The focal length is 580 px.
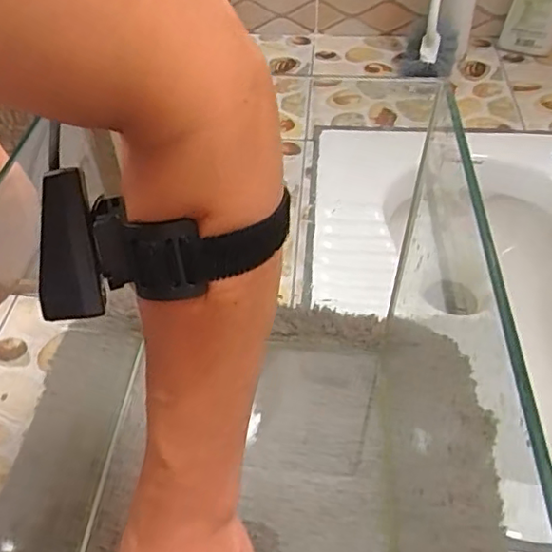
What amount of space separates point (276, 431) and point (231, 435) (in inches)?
8.51

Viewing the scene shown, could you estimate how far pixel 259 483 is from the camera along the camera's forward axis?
489 mm

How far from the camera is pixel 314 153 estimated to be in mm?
784

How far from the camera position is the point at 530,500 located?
0.502 m

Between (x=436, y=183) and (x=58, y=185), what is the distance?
588 mm

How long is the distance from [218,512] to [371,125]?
0.623 meters

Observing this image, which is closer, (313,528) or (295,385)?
(313,528)

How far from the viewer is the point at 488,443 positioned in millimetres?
517

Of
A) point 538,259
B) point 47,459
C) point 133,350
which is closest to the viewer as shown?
point 47,459

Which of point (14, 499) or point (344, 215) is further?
point (344, 215)

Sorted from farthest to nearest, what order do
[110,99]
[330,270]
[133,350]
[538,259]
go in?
[538,259]
[330,270]
[133,350]
[110,99]

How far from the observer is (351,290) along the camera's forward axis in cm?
63.8

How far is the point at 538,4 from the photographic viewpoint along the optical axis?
848mm

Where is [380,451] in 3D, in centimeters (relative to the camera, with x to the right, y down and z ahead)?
(8.6, 14.5, 50.7)

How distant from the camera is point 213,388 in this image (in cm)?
28.0

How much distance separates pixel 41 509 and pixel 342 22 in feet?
2.810

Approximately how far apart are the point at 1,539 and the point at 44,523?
0.033 metres

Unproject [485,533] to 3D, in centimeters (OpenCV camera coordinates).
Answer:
(15.6, 19.0, 46.5)

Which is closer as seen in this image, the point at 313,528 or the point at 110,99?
the point at 110,99

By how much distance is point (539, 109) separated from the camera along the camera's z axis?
0.827m

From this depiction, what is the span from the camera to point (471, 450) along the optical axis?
0.509 m

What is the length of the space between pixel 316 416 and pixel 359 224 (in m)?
0.264

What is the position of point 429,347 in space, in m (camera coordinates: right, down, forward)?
(0.146, 0.066, 0.570)
